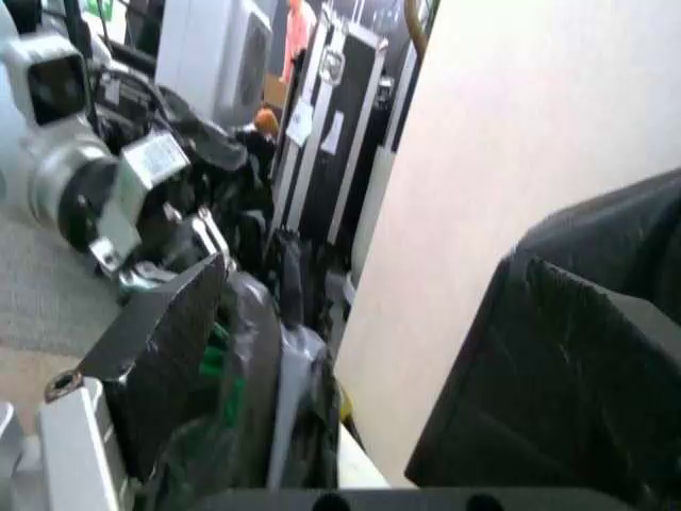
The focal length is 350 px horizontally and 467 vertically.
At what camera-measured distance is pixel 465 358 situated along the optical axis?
0.343 meters

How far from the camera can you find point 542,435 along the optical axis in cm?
30.6

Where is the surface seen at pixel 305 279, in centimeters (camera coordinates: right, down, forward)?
(-9.6, 5.0, 107.0)

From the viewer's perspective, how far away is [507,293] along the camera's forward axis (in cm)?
32.1

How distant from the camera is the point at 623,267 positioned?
0.276 meters

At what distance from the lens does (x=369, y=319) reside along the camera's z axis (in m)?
0.771

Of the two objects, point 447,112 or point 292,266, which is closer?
point 447,112

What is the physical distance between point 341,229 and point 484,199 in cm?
79.4

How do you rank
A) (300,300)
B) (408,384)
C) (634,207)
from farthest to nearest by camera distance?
(300,300), (408,384), (634,207)

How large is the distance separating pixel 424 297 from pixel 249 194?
71.8 centimetres

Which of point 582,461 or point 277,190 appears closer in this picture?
point 582,461

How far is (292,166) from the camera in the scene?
1188 millimetres

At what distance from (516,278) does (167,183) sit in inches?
11.89

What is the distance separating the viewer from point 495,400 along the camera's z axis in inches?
12.78

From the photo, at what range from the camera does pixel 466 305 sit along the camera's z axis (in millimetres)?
517

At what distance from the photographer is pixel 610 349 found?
85mm

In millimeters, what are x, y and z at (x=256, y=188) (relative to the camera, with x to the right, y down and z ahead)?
(-265, -171, 1146)

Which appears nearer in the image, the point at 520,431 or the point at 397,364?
the point at 520,431

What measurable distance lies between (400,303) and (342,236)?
25.48 inches

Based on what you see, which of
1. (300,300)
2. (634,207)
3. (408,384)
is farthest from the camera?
(300,300)

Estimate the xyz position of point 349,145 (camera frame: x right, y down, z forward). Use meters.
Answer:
(0.045, -0.296, 1.215)

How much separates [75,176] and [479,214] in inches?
19.58

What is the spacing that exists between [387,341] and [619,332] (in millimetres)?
618
